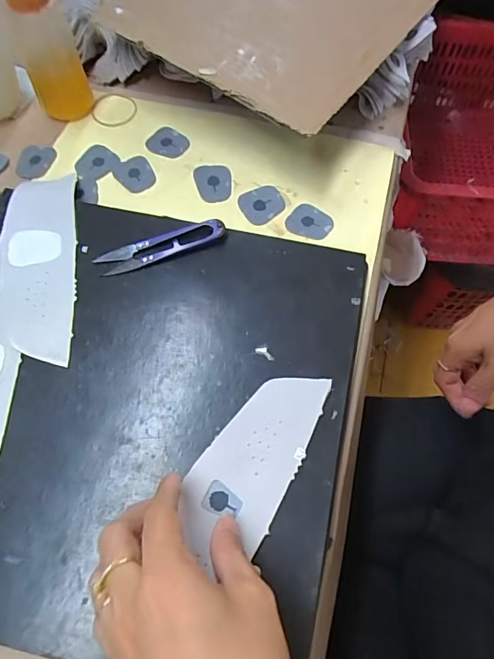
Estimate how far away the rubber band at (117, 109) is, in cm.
45.0
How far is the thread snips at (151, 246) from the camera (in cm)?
35.0
